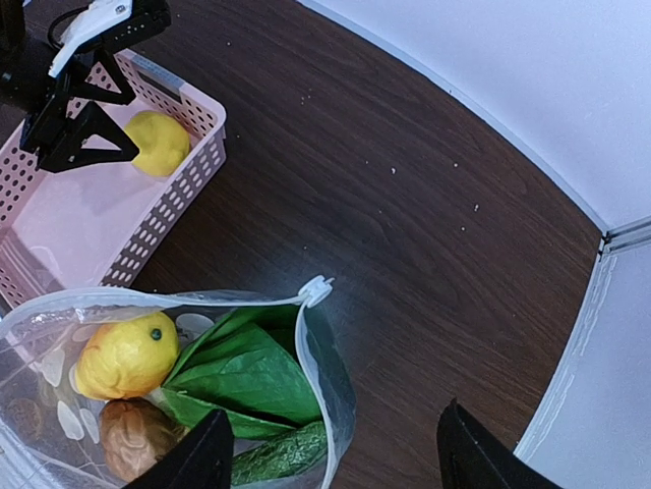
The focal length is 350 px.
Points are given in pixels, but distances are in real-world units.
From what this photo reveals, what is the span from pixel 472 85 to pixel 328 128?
22.6cm

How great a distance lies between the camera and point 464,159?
0.408 meters

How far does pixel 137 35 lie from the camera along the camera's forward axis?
18.7 centimetres

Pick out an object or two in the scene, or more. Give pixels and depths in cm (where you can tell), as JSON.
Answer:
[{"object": "cucumber", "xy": [281, 454], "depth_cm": 14.7}, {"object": "metal corner rail", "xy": [622, 239], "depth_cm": 41.8}, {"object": "white slider", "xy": [315, 291], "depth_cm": 16.6}, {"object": "zipper", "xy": [203, 300]}, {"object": "green leafy vegetable", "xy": [244, 372], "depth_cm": 16.8}]

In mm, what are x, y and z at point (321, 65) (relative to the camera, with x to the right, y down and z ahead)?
(-11, -230, 411)

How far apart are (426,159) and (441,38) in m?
0.178

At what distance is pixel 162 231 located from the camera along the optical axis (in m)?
0.315

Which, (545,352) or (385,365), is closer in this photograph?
(385,365)

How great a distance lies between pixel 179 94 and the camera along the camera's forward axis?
29.0 centimetres

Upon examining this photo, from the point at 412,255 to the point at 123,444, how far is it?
12.64 inches

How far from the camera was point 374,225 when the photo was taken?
369 millimetres

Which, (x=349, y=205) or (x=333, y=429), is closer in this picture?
(x=333, y=429)

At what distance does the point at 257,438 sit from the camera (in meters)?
0.167

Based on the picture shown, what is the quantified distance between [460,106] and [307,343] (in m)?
0.405

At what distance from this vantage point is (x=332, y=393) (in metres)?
0.157

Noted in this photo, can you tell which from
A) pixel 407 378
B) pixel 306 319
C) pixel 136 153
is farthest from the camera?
pixel 407 378

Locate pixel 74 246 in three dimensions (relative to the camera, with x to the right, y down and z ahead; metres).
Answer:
(-0.285, 0.004, 0.312)

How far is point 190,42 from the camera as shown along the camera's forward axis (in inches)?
15.51
